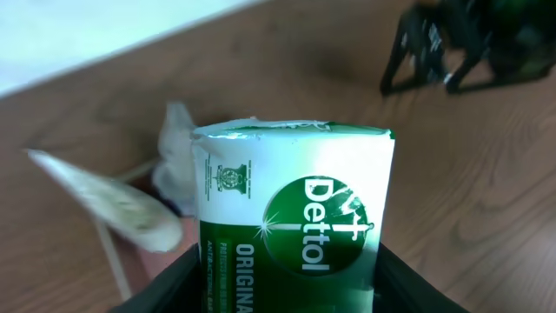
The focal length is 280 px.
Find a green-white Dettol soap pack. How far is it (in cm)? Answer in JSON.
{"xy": [292, 175], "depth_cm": 7.1}
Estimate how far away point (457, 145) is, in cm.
47.3
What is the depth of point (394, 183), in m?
0.43
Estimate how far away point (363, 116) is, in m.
0.47
